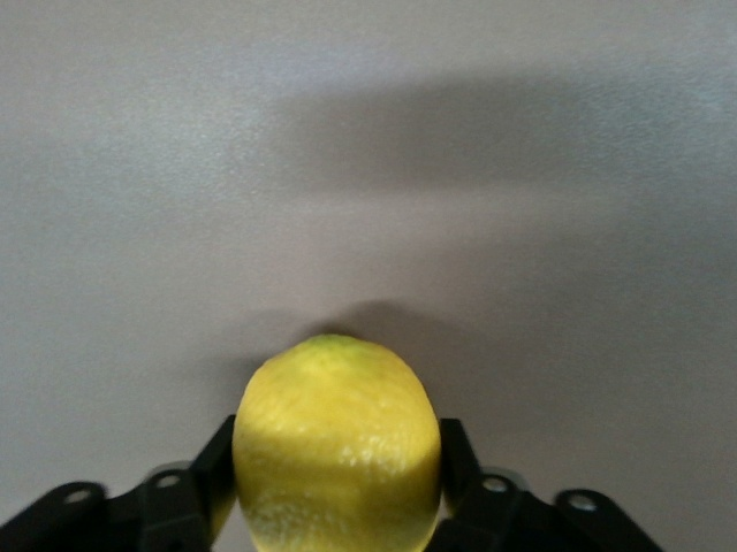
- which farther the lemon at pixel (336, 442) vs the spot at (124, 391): The spot at (124, 391).
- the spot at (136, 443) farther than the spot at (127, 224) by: 0.025 metres.
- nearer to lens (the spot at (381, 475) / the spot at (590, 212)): The spot at (381, 475).
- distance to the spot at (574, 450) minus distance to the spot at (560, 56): 0.037 metres.
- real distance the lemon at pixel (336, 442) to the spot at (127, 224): 0.101 metres.
